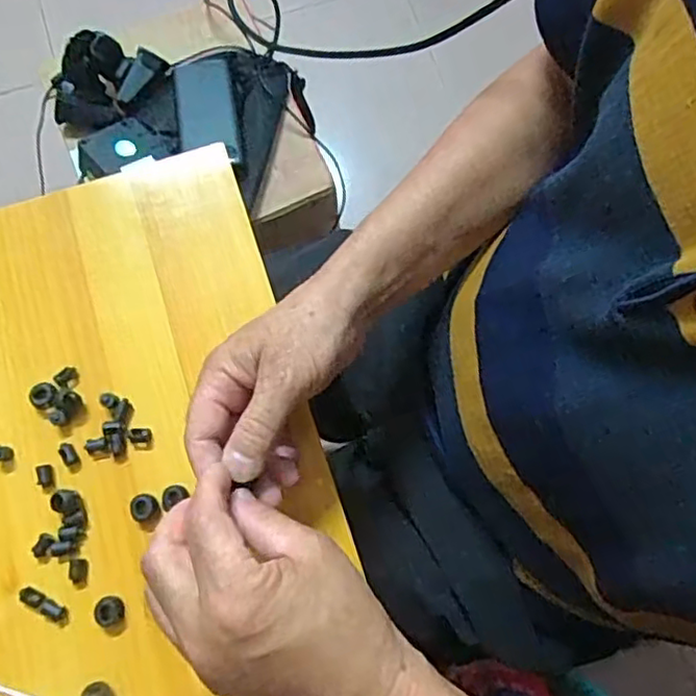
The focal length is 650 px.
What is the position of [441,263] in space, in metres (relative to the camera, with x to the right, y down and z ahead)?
(0.059, -0.055, 0.414)

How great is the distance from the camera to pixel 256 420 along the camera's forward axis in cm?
35.0

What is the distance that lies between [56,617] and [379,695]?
9.26 inches

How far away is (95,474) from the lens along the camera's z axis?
0.434 metres

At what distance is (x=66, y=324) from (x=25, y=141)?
3.096 feet

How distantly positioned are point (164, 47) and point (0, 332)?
1.659 feet

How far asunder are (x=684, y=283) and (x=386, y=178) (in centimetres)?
80.0

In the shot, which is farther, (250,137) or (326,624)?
(250,137)

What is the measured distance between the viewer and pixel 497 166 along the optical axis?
0.407 metres

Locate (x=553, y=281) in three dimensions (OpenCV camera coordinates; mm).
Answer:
(104, -34, 330)

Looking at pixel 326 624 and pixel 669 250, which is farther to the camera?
pixel 326 624

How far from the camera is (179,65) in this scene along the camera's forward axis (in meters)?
0.800

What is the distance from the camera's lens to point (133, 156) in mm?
737

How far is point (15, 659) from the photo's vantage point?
41.5cm

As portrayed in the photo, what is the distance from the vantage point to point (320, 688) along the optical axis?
290mm

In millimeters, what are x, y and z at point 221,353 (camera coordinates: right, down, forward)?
(-72, 3, 372)

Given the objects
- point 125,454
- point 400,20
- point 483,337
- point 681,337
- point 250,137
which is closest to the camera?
point 681,337

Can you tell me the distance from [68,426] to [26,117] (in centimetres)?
95.9

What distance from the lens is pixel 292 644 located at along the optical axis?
28.2 centimetres

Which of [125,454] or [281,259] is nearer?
[125,454]

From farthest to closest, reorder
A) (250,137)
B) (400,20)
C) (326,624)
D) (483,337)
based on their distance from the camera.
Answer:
(400,20) > (250,137) > (483,337) > (326,624)

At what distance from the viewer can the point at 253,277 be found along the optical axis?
47.0 cm

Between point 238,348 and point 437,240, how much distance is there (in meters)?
0.140
